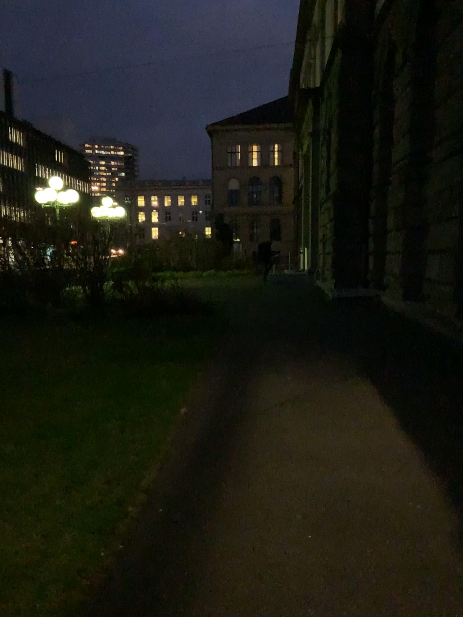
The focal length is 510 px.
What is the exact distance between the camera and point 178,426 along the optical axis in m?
4.19

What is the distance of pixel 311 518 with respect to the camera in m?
2.76

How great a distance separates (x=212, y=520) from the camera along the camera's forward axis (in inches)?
109

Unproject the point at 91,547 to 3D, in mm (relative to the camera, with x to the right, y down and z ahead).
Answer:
(-684, 1209, 2520)

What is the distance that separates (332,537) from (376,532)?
23 cm

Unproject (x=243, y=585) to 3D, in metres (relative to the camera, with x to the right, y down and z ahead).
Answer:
(0.06, 1.26, 2.26)

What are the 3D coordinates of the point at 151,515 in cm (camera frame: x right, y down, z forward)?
(-43, 118, 282)

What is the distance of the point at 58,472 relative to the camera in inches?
131

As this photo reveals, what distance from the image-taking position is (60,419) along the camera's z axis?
4.27m

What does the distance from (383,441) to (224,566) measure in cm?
181

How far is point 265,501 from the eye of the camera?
295cm

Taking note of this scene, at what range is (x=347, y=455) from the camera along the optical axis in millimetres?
3529

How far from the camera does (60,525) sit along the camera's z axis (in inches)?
106

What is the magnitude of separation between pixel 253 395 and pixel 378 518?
2299mm

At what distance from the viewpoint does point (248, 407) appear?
462 centimetres

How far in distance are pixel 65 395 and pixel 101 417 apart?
711 millimetres
